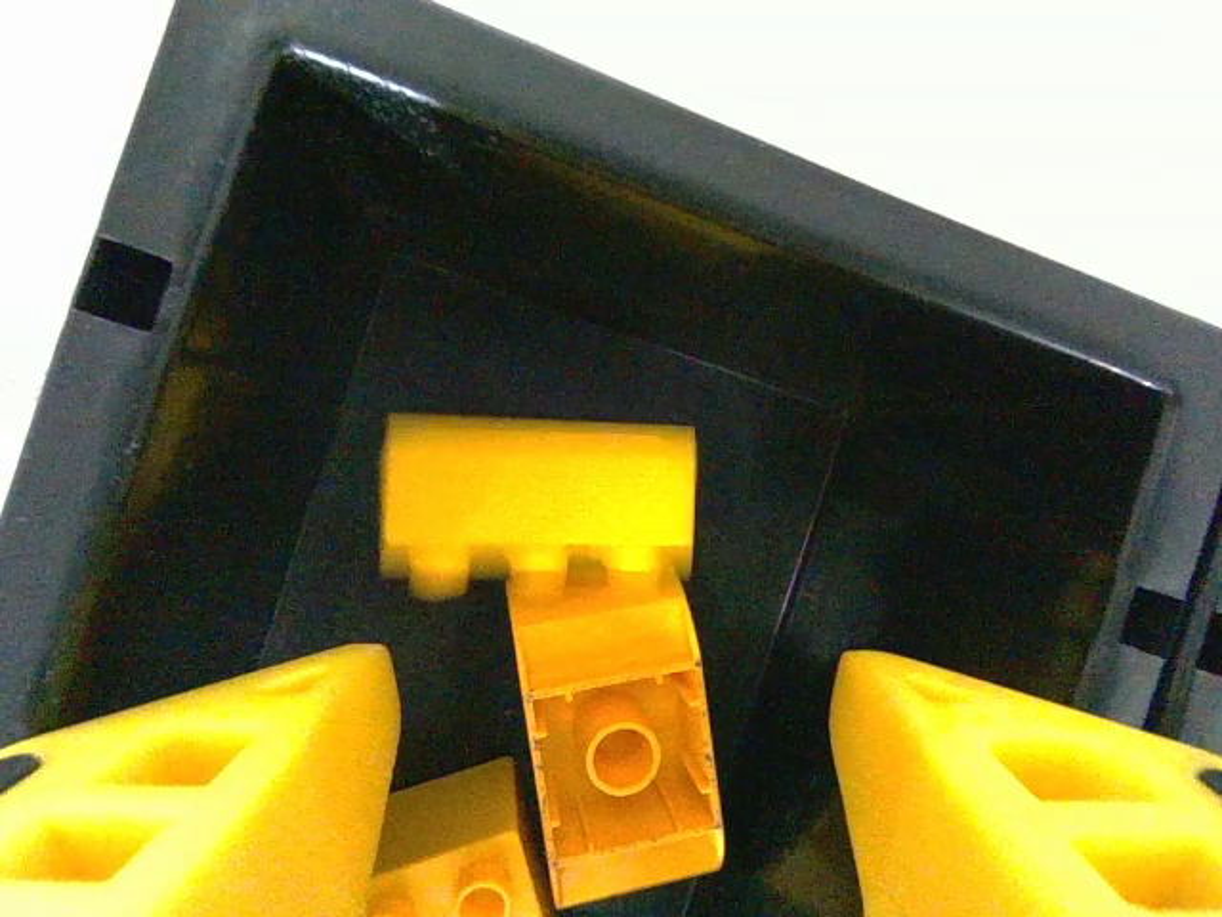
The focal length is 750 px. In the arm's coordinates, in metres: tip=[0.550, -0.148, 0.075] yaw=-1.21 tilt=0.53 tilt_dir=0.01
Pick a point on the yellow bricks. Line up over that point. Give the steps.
Yellow bricks: at (615, 736)
Where the gripper would land: (576, 621)
Error right in the image: about 0.007 m
Error up in the image: about -0.021 m
Image right, in the arm's axes = (cos(yaw), sin(yaw)) = (cos(-1.21), sin(-1.21)) = (0.353, -0.936)
Image up, in the arm's axes = (-sin(yaw), cos(yaw)) = (0.936, 0.353)
Move = error right * image right + error up * image up = 0.007 * (0.353, -0.936) + (-0.021) * (0.936, 0.353) = (-0.017, -0.014) m
Goal = tip + move = (0.550, -0.148) + (-0.017, -0.014) = (0.533, -0.162) m
Distance to move = sqrt((-0.017)^2 + (-0.014)^2) = 0.022 m
Lined up to begin with (within 0.02 m)? 0.022 >= 0.02, so no
